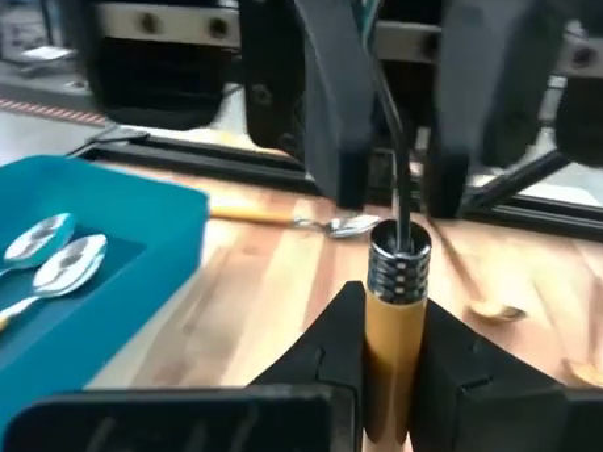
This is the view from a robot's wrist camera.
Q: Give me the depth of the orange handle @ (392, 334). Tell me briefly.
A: The camera is separated from the orange handle @ (392, 334) by 7.1 centimetres.
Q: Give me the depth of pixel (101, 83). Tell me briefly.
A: The camera is separated from pixel (101, 83) by 13.5 centimetres.
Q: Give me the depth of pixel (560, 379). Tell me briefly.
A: The camera is separated from pixel (560, 379) by 31.2 centimetres.
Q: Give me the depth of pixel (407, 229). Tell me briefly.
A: The camera is separated from pixel (407, 229) by 6.9 centimetres.
